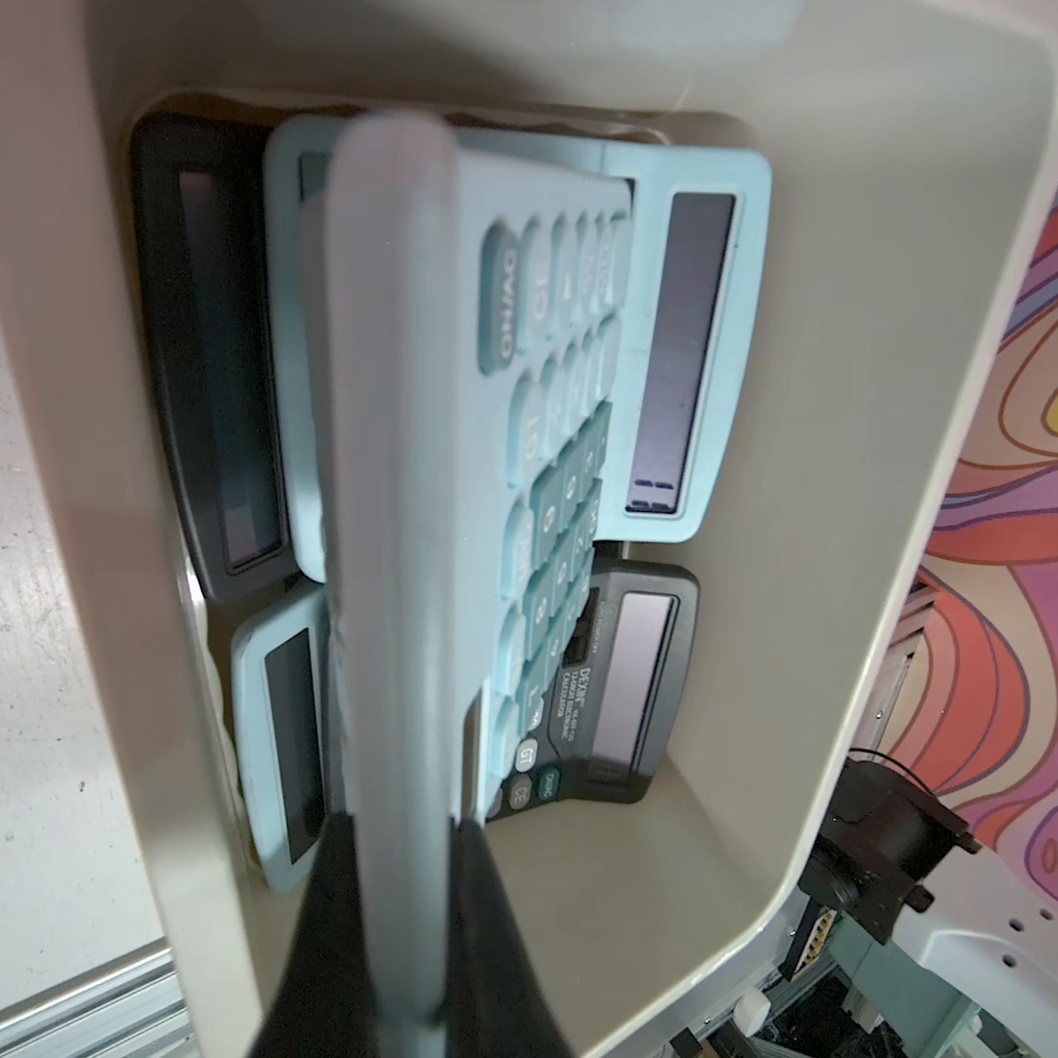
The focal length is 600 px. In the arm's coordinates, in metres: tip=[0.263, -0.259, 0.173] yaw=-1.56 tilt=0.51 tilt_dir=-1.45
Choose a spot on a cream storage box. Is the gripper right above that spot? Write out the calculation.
Cream storage box: pixel (834, 453)
Spot straight below the gripper: (269, 559)
Error right in the picture ~ 0.186 m
Error up in the picture ~ 0.017 m
Picture right, in the arm's axes = (cos(yaw), sin(yaw)) = (cos(-1.56), sin(-1.56)) = (0.011, -1.000)
Picture up, in the arm's axes = (-sin(yaw), cos(yaw)) = (1.000, 0.011)
Move = error right * picture right + error up * picture up = 0.186 * (0.011, -1.000) + 0.017 * (1.000, 0.011) = (0.019, -0.186) m
New position = tip + move = (0.263, -0.259) + (0.019, -0.186) = (0.282, -0.445) m
Length of the move = sqrt(0.019**2 + (-0.186)**2) = 0.187 m
Lined up (within 0.02 m)? 0.187 >= 0.02, so no
